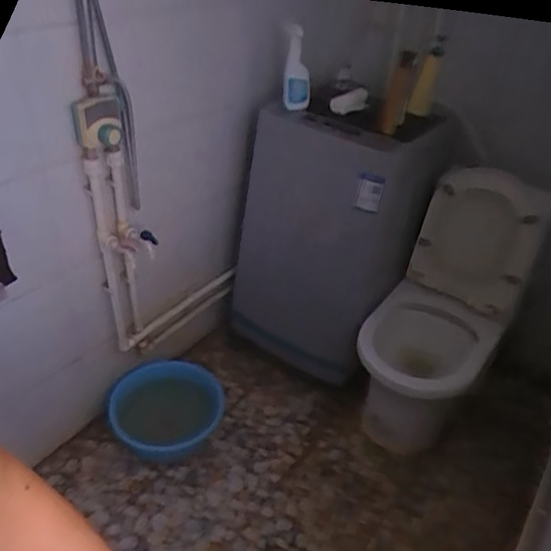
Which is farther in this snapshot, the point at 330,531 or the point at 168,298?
the point at 168,298

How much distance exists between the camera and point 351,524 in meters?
1.61

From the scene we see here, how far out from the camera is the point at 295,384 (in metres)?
1.95

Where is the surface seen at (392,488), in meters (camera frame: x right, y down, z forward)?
(0.386, 0.705, 1.765)

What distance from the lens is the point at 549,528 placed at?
1490mm

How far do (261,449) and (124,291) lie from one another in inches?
28.73

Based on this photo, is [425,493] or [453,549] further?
[425,493]

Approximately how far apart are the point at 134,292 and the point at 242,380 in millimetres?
622

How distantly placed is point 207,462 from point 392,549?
646 millimetres

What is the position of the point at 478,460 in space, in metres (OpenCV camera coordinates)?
(0.717, 0.654, 1.884)

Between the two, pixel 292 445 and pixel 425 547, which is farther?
pixel 292 445

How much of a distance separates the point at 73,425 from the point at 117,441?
15.7 centimetres

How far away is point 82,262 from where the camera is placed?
58.22 inches

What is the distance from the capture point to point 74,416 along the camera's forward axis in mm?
1788

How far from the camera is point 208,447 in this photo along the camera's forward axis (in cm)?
183.7

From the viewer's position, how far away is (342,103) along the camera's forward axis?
4.803ft

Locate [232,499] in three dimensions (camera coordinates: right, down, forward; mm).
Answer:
(-135, 705, 1681)

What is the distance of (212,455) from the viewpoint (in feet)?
5.98

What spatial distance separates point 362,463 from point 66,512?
1531mm

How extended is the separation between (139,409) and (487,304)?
1157 millimetres

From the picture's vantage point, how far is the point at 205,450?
1.83m
